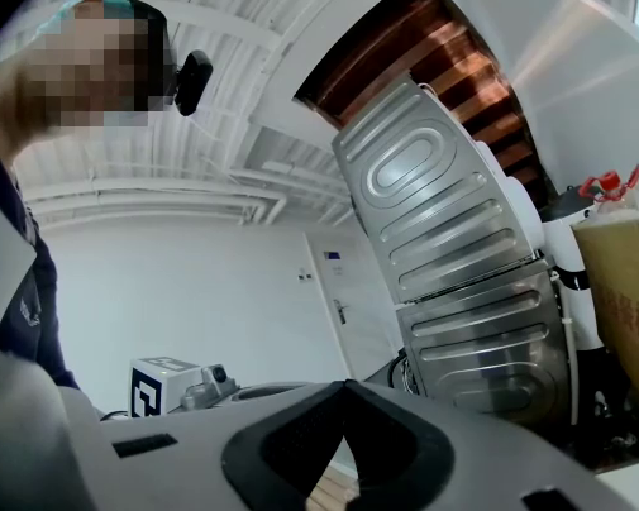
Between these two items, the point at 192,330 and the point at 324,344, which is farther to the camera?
the point at 324,344

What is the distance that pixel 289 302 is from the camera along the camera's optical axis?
6.525 ft

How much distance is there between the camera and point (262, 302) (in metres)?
1.838

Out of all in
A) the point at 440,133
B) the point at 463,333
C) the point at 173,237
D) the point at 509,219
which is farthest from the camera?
the point at 173,237

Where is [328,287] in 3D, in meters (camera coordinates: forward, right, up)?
(2.364, 0.107, -0.402)

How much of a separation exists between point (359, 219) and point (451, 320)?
1.691 ft

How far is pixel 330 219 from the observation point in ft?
9.312

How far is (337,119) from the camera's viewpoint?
1.400m

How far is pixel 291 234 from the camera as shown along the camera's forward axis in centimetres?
245.3

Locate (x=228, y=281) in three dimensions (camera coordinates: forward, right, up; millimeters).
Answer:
(1767, -875, -229)

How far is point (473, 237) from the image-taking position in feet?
1.447

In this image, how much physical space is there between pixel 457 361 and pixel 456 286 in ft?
0.804

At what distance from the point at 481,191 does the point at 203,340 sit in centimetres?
194.9

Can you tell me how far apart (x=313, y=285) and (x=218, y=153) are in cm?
167.8

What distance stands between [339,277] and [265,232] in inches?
43.70

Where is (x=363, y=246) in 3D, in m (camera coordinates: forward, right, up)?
(3.125, 0.728, 0.167)

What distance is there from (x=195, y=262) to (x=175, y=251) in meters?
0.228

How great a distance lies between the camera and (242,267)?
1.911 m

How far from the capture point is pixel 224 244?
6.310 feet

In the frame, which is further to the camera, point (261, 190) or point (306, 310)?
point (306, 310)

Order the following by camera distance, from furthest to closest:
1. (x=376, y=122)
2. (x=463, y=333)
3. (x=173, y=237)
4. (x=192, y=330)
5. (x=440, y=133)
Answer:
(x=173, y=237) > (x=192, y=330) > (x=376, y=122) > (x=440, y=133) > (x=463, y=333)

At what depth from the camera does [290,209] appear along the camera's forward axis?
8.631ft

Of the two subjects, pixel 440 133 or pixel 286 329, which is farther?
pixel 286 329
